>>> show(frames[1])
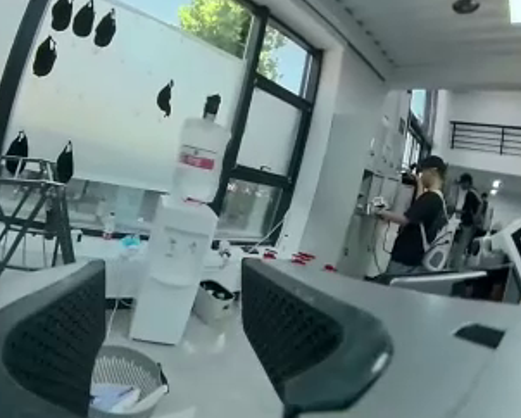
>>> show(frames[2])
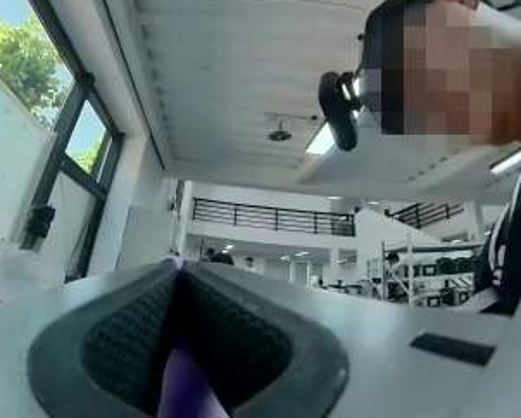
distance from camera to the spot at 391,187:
4.20 m.
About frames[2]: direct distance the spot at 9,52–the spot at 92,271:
1.89 m.
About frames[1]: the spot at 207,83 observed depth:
1.87 m.
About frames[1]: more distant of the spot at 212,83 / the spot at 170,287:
The spot at 212,83.
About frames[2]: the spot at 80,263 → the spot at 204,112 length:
1.89 m.
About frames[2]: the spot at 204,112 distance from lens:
2.52 m.
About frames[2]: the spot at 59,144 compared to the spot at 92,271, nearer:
The spot at 59,144.
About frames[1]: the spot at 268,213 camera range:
2.88 m.
